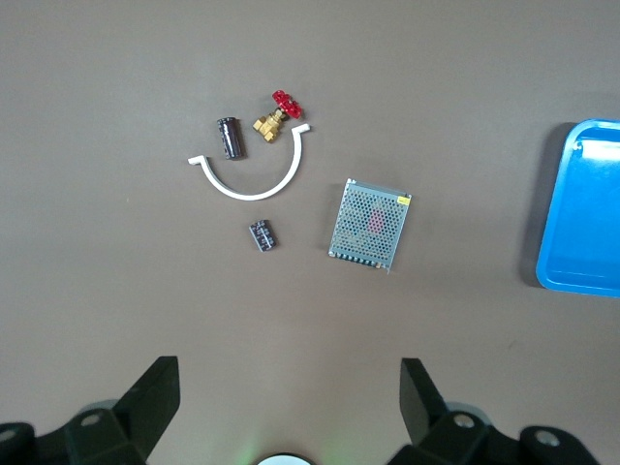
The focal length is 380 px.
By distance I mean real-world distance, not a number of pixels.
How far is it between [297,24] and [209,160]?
0.25 metres

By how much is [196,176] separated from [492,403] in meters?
0.66

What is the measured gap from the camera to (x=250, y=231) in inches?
24.97

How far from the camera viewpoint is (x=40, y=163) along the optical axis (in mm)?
630

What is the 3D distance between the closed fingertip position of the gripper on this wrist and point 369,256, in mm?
451

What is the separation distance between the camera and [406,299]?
64.2 centimetres

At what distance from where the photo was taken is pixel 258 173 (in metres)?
0.61

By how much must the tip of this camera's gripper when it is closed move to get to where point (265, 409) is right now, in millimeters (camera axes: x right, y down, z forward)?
(-78, 260, 534)

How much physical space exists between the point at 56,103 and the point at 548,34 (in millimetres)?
775

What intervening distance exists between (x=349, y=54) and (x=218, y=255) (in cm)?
38.6

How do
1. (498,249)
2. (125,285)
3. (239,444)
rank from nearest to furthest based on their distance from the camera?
(498,249), (125,285), (239,444)

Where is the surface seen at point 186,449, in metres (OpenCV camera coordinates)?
(-0.247, 0.413, 0.725)

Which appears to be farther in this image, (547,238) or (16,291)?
(16,291)

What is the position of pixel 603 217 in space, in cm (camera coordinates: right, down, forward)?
(46.4, -3.1, 59.5)

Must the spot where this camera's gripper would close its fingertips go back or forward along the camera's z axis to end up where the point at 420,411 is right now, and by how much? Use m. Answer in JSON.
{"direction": "back", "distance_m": 0.044}

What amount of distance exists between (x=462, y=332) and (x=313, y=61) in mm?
512

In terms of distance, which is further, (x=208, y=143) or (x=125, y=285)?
(x=125, y=285)

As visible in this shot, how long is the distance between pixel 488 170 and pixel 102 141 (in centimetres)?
63.1

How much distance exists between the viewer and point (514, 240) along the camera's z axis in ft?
2.01

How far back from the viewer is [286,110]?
0.55 m

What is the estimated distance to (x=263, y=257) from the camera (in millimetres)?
641

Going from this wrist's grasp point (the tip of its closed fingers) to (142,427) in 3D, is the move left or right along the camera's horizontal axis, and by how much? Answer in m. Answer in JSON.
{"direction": "left", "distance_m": 0.045}

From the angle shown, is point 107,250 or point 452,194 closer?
point 452,194

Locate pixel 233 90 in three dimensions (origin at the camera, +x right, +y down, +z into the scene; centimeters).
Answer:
(-12.5, -23.1, 59.1)

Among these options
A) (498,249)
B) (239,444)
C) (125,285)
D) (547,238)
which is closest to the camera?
(547,238)

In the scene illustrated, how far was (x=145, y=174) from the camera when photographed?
62.5cm

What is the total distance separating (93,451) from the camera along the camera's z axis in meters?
0.09
